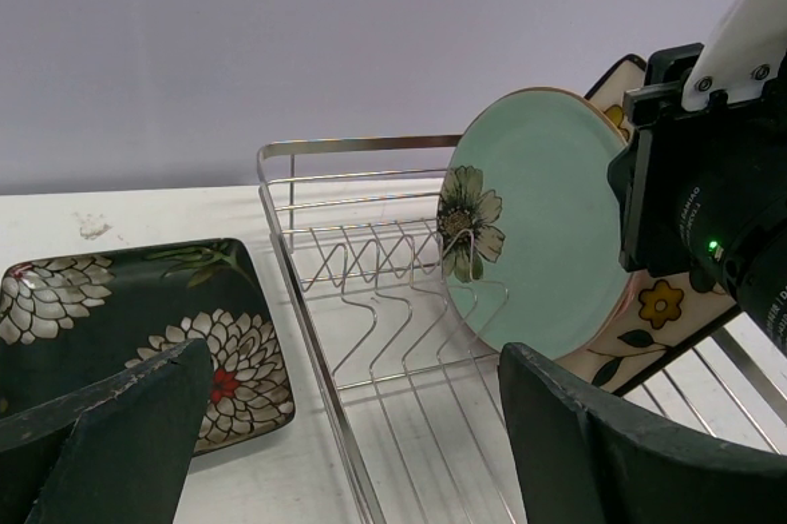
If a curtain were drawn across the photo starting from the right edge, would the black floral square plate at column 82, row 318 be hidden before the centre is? No.
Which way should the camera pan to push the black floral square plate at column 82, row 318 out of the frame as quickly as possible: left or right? Right.
